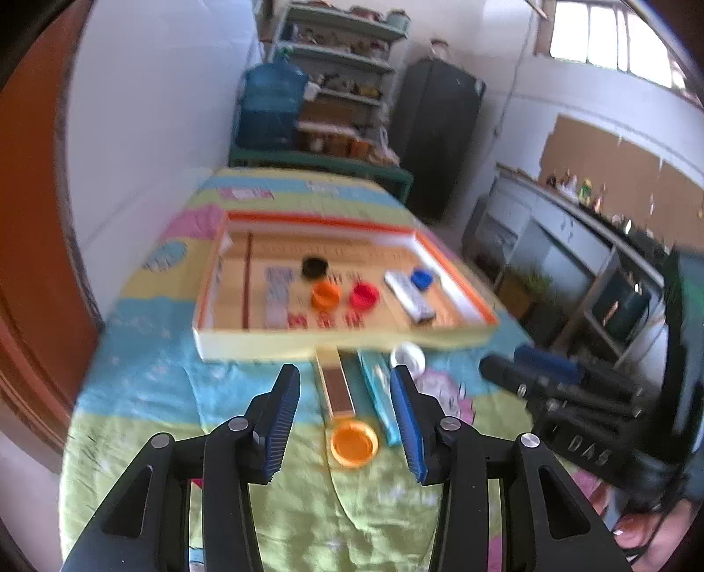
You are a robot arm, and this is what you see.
Length of the straight line joining the round orange plastic cap near (354, 442) and the flat orange-rimmed cardboard box near (347, 341)? In inches, please.
Answer:
Roughly 3.2 in in a straight line.
So how far away from us is the flat orange-rimmed cardboard box near (347, 341) in this picture? In inches, please.
Answer:
About 8.5 in from the camera.
What's the distance from my viewpoint to the round orange plastic cap near (354, 442)? In inches, please.
Answer:
I'd estimate 6.6 in.
How much further from the camera does the spot at (248, 117) appear to be than the spot at (482, 341)? In inches, please.
Answer:
My estimate is 23.0 in.
So which is further, the spot at (191, 316) or the spot at (187, 264)?
Answer:
The spot at (187, 264) is the farther one.
What depth does the camera see the spot at (256, 100) at? In inches, please.
Answer:
About 32.4 in.
what is distance of the spot at (460, 415) to the camera
In inches, please.
Answer:
About 8.0 in.
